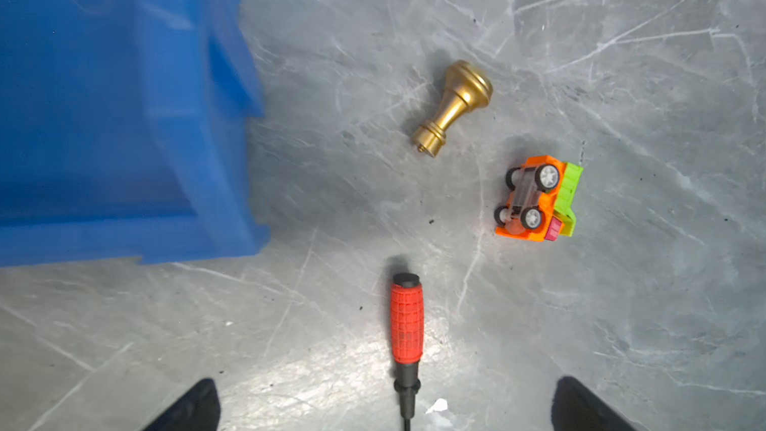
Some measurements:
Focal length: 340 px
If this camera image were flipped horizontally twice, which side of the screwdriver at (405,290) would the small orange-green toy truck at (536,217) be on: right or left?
right
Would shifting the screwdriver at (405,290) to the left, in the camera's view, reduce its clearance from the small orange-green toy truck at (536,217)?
no
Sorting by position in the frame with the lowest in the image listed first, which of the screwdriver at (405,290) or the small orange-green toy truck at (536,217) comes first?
the screwdriver
